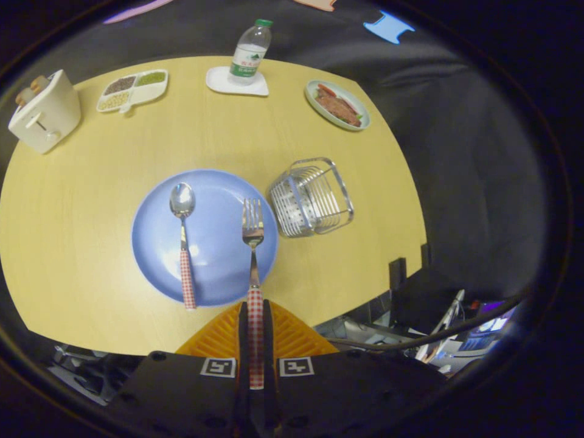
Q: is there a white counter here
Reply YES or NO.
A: NO
Q: Locate the blue plate and estimate the distance from the camera (inches).
A: (218, 267), 10.4 inches
Q: how far is the surface at (313, 241) from the fork seen at (252, 227) in real life
Answer in a sentence.
A: It comes to 7.0 inches.
